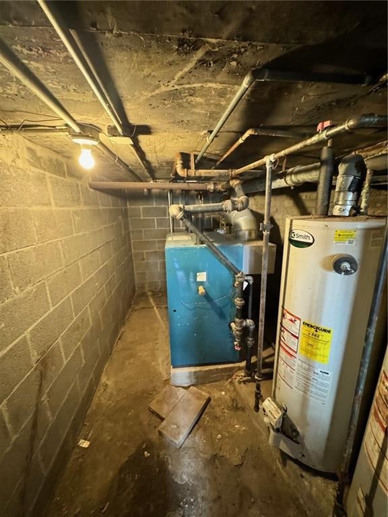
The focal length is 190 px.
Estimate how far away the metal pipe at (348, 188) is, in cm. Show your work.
Edge pixels: (354, 153), (345, 216)
Physical size ≈ 33.4 cm
Size in the image = sqrt((354 - 345)^2 + (216 - 153)^2) = 64 px
Distance = focal length * physical size / size in the image = 190 * 33.4 / 64 = 99.2 cm
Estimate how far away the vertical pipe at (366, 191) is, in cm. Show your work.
Edge pixels: (369, 169), (362, 215)
Physical size ≈ 27.9 cm
Size in the image = sqrt((369 - 362)^2 + (215 - 169)^2) = 47 px
Distance = focal length * physical size / size in the image = 190 * 27.9 / 47 = 112.8 cm
